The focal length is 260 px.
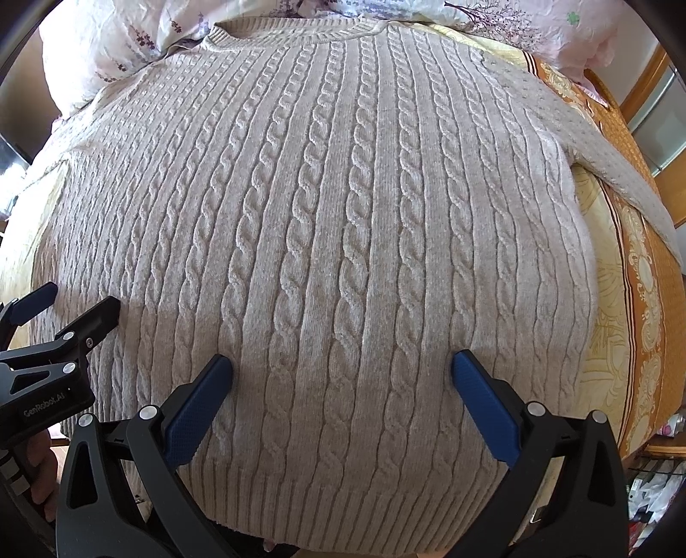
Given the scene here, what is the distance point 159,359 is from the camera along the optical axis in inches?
4.83

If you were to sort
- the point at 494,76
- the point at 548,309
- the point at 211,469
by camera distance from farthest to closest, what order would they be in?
the point at 494,76 → the point at 548,309 → the point at 211,469

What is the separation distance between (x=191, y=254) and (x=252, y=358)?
0.238 ft

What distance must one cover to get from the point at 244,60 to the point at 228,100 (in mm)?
84

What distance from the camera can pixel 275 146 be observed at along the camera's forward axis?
158mm

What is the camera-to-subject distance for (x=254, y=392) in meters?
0.120

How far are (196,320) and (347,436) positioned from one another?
101mm

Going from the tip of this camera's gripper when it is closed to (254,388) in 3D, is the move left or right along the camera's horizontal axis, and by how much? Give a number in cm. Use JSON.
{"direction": "left", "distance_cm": 4.5}

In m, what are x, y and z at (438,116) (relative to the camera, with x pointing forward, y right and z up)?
(0.168, 0.074, 0.126)

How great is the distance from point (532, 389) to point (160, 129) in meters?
0.351

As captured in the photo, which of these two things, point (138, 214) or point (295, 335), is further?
point (138, 214)

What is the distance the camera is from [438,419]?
11.5cm

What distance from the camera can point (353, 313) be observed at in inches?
5.15

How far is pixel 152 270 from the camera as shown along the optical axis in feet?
0.448

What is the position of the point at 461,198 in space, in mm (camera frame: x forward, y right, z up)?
(148, 74, 50)

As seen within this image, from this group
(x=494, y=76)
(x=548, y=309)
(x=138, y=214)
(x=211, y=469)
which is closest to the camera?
(x=211, y=469)

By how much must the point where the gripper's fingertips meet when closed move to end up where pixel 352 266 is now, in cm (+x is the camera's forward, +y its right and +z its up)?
(0.8, 0.4, 4.3)

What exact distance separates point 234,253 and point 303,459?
117 mm

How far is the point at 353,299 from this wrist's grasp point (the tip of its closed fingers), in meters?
0.027

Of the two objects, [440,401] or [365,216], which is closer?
[440,401]

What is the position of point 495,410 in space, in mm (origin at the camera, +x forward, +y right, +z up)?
(71, 52, -44)

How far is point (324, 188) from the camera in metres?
0.149

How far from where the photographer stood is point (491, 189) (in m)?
0.152

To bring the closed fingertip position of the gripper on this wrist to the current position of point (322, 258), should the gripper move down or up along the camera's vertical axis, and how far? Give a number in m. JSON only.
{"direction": "up", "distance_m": 0.047}

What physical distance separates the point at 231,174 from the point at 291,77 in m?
0.117

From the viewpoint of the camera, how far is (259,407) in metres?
0.118

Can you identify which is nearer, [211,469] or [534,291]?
[211,469]
